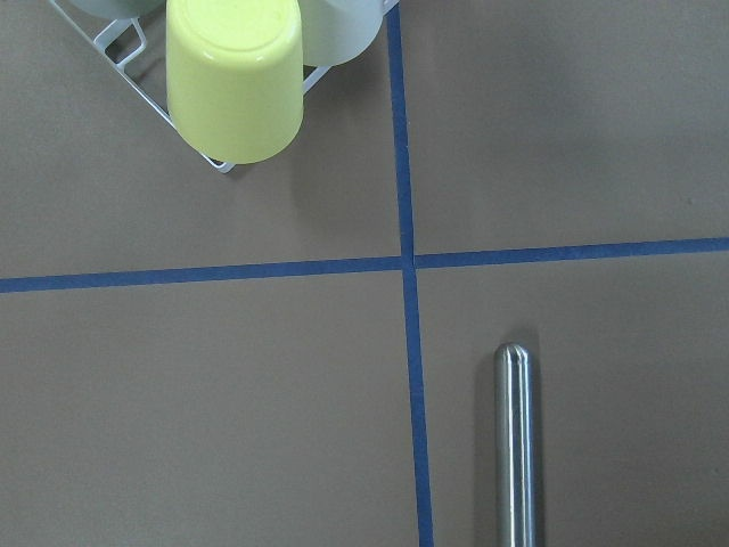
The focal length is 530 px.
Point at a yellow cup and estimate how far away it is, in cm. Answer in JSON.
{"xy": [234, 50], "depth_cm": 22.5}
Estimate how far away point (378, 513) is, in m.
0.367
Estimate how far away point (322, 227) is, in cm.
37.8
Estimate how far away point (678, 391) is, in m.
0.371
